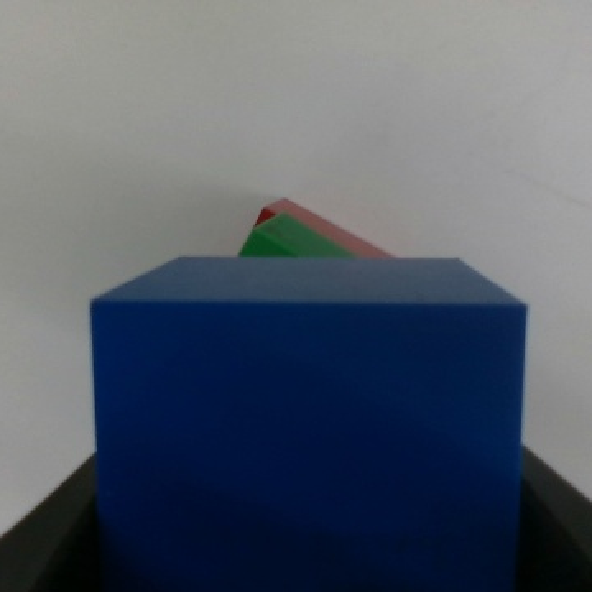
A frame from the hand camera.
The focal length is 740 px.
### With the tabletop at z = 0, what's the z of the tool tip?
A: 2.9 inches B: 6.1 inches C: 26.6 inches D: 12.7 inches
B

